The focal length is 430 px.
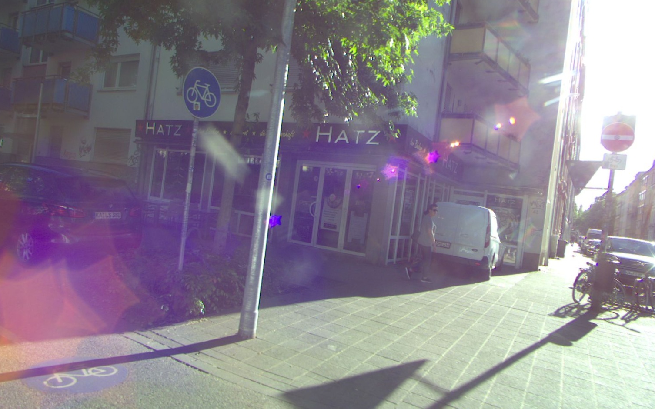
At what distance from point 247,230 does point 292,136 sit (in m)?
3.25

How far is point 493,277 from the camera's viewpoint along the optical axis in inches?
483

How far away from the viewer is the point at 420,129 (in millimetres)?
12463

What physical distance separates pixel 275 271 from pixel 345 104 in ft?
9.15

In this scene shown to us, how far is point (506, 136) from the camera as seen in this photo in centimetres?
1511

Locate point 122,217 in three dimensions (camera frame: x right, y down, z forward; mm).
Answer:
(-3451, 214, 7158)

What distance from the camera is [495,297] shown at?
8898 millimetres

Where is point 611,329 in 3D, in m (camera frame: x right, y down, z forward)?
(4.85, 2.06, 7.43)

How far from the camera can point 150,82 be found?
51.3 ft

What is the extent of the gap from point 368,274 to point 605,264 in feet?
15.3

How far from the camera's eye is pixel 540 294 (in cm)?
1022

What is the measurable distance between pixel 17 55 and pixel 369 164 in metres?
19.7

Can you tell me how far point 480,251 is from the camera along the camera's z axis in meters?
10.9

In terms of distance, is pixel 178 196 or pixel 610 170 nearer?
pixel 610 170

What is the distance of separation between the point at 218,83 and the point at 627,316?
8996 millimetres

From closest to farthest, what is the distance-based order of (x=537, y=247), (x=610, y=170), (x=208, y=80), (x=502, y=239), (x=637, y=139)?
(x=208, y=80)
(x=637, y=139)
(x=610, y=170)
(x=502, y=239)
(x=537, y=247)

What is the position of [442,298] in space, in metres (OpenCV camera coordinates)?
(2.17, 1.71, 8.15)

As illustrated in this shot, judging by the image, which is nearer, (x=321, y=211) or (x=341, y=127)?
(x=341, y=127)

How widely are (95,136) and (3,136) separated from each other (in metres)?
5.60

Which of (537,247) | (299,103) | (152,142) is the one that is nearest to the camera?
(299,103)

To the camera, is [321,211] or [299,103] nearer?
[299,103]

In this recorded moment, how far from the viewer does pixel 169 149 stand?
14.9 m

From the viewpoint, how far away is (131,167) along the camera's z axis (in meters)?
15.9
